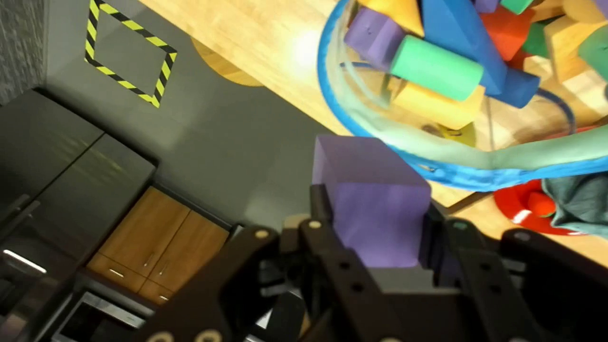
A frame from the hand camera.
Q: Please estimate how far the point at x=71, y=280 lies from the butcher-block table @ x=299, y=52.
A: The point at x=71, y=280 and the butcher-block table @ x=299, y=52 sit about 7.1 feet from each other.
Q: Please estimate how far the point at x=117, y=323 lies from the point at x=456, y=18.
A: The point at x=117, y=323 and the point at x=456, y=18 sit about 9.0 feet from each other.
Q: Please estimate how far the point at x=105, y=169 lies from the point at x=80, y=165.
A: The point at x=105, y=169 and the point at x=80, y=165 sit about 0.5 feet from each other.
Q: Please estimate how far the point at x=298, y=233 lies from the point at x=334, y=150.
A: The point at x=298, y=233 and the point at x=334, y=150 sit about 0.2 feet from each other.
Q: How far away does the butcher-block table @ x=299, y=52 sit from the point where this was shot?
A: Looking through the camera, the butcher-block table @ x=299, y=52 is about 1.9 feet away.
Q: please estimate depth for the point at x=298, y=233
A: In camera coordinates, the point at x=298, y=233 has a depth of 0.4 feet.
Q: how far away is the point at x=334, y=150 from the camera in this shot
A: The distance between the camera and the point at x=334, y=150 comes out to 0.6 feet.
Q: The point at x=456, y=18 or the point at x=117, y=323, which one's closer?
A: Between the point at x=117, y=323 and the point at x=456, y=18, the lens is nearest to the point at x=456, y=18.
